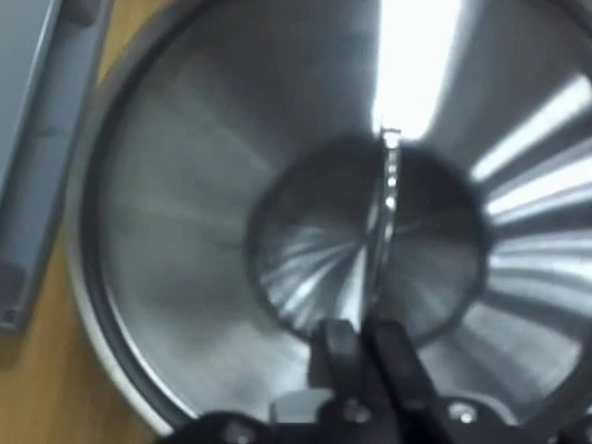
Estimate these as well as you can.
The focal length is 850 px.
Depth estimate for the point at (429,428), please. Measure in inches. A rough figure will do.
5 inches.
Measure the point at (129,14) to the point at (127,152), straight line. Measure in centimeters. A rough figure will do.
15 centimeters.
